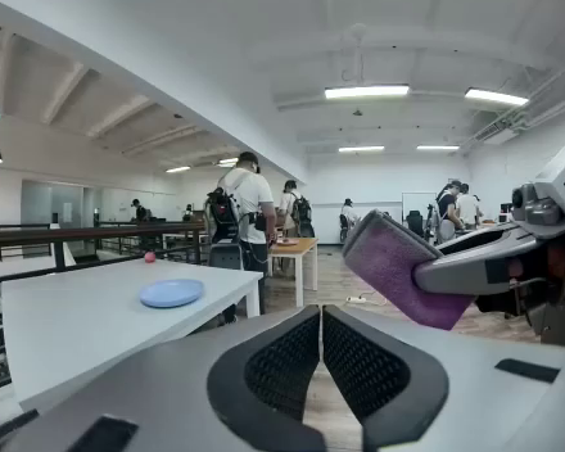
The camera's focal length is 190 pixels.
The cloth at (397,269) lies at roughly 15.0 centimeters from the camera.
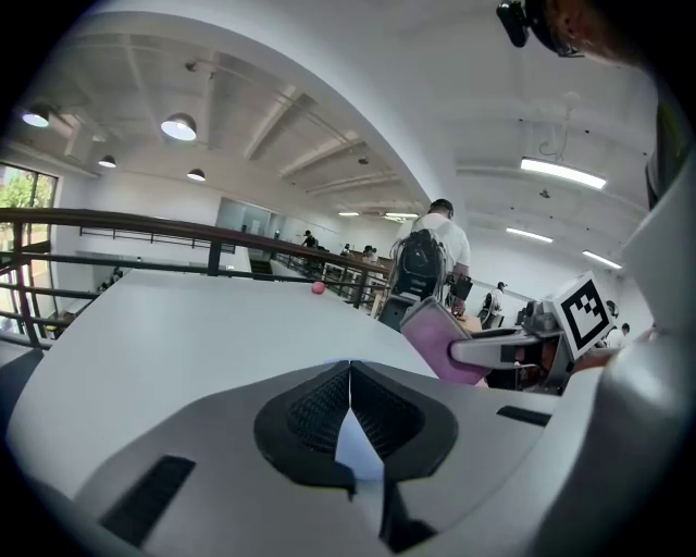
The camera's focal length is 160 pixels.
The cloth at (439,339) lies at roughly 18.7 centimeters from the camera.
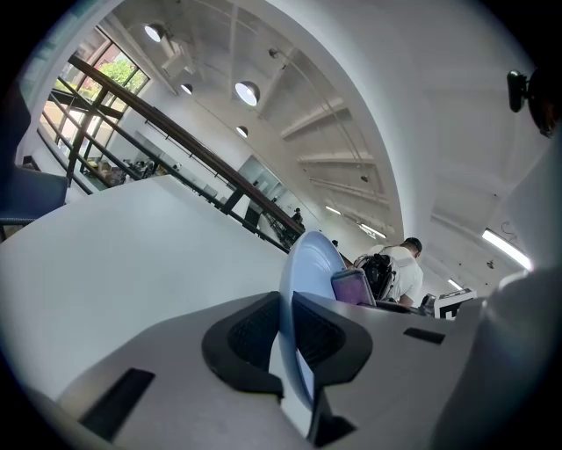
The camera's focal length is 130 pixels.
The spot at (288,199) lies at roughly 641.9 centimeters from the camera.
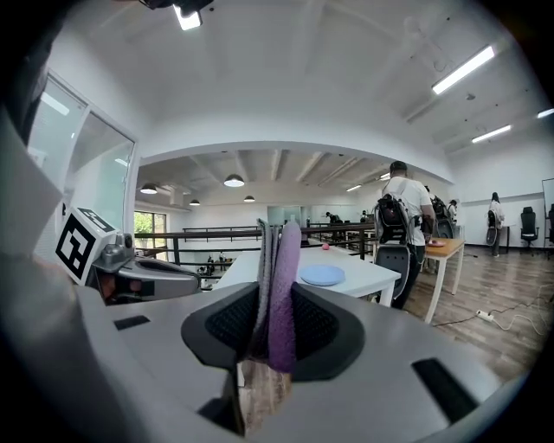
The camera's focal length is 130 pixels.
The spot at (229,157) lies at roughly 432.9 centimeters from the camera.
